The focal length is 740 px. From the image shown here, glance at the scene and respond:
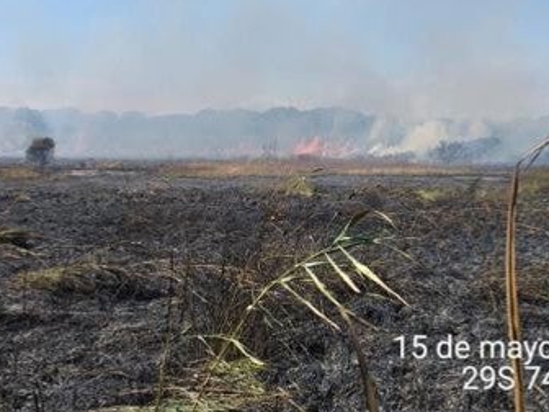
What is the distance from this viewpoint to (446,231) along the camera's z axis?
10.4 m

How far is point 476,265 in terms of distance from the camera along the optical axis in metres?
7.45

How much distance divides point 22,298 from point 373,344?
2894 millimetres

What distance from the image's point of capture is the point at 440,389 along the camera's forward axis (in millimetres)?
3597

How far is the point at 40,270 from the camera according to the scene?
6715 mm

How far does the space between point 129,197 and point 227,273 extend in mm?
13435

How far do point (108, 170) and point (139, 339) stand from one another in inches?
1517

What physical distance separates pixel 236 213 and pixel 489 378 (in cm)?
945

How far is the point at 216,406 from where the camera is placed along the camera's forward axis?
119 inches

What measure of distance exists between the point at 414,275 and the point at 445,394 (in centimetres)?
312

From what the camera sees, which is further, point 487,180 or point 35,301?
point 487,180

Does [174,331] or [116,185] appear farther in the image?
[116,185]

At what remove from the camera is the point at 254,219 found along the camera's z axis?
11593 mm

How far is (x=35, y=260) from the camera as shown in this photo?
7.78m

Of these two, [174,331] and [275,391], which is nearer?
[275,391]

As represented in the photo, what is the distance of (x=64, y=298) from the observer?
583cm

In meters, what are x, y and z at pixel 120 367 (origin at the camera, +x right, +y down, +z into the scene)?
(-0.80, 0.84, 3.84)

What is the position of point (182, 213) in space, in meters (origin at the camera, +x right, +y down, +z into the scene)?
(-1.56, 0.13, 12.53)

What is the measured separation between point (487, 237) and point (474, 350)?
5.72 meters

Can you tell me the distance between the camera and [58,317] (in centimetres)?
515

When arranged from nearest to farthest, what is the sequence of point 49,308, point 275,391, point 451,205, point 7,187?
point 275,391 < point 49,308 < point 451,205 < point 7,187

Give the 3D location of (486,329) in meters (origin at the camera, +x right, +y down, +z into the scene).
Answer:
(1.34, 0.78, 4.64)

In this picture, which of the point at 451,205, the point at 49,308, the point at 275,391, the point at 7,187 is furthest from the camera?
the point at 7,187
